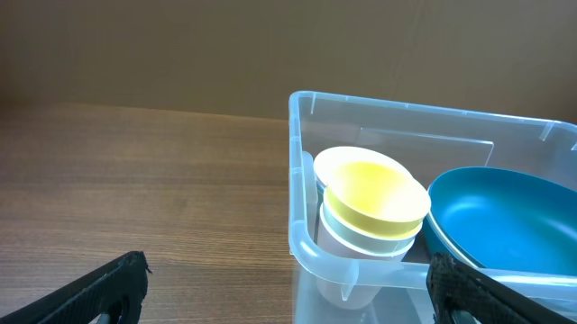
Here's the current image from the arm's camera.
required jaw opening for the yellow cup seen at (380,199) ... 2.7 inches
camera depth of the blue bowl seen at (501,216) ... 14.2 inches
